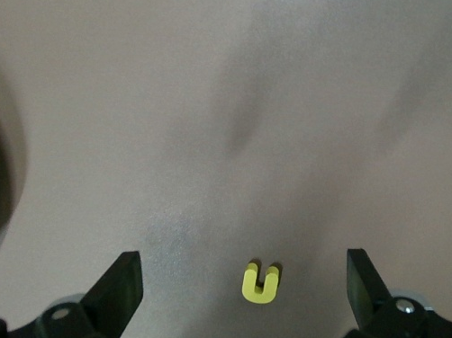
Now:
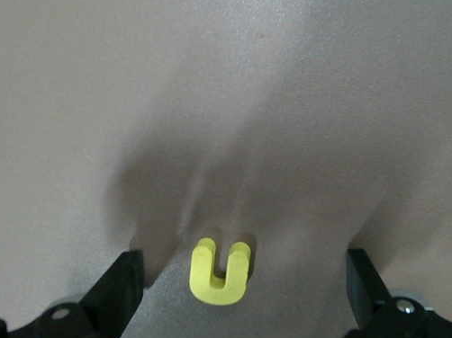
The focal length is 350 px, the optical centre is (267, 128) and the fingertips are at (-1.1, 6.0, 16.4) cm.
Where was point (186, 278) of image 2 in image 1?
[240, 285]
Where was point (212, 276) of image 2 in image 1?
[255, 285]
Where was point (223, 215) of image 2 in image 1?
[261, 239]
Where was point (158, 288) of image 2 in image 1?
[218, 289]
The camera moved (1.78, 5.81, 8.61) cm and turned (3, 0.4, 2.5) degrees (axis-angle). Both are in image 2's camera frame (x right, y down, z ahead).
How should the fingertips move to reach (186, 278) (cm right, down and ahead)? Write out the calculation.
In image 1: (240, 285)
Lens distortion: small
With the camera's turn undone = (240, 285) rotated by (-3, -0.4, -2.5) degrees = (244, 309)
Shift in x = 244 − 186 = 58 px
Pixels from centre = 244 − 267 = -23 px
Depth = (focal length × move right − pixels from centre × move ahead) / shift = (350 × 1.78 − (-23) × 8.61) / 58 = (623 − (-198.03)) / 58 = 821.03 / 58 = 14.2 cm
Right of the camera = (x − centre x) × depth / focal length = (186 − 267) × 14.2 / 350 = -3.3 cm
Down from the camera = (y − centre y) × depth / focal length = (278 − 128) × 14.2 / 350 = 6.1 cm
Offset = (right, down, depth) − fingertips = (-3.3, 6.1, 14.2) − (-1.1, 6.0, 16.4) = (-2.2, 0.1, -2.2) cm
Would closing now pinch that exact spot? maybe
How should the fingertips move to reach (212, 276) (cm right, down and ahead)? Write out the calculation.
In image 1: (255, 285)
Lens distortion: small
With the camera's turn undone = (255, 285) rotated by (-3, -0.4, -2.5) degrees = (260, 308)
Shift in x = 260 − 212 = 48 px
Pixels from centre = 260 − 267 = -7 px
Depth = (focal length × move right − pixels from centre × move ahead) / shift = (350 × 1.78 − (-7) × 8.61) / 48 = (623 − (-60.27)) / 48 = 683.27 / 48 = 14.2 cm
Right of the camera = (x − centre x) × depth / focal length = (212 − 267) × 14.2 / 350 = -2.2 cm
Down from the camera = (y − centre y) × depth / focal length = (276 − 128) × 14.2 / 350 = 6.0 cm
Offset = (right, down, depth) − fingertips = (-2.2, 6.0, 14.2) − (-1.1, 6.0, 16.4) = (-1.1, 0.0, -2.2) cm
Would closing now pinch that exact spot? yes
